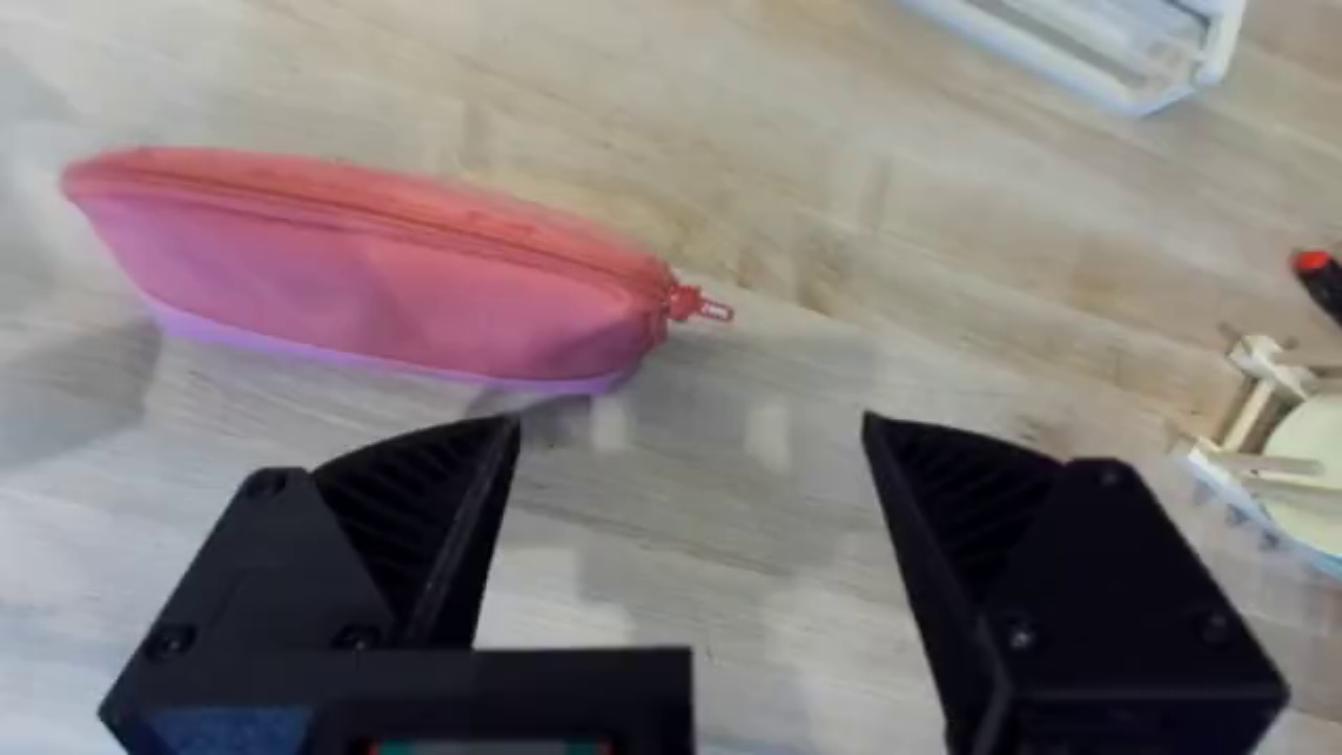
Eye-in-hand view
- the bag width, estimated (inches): 3.0
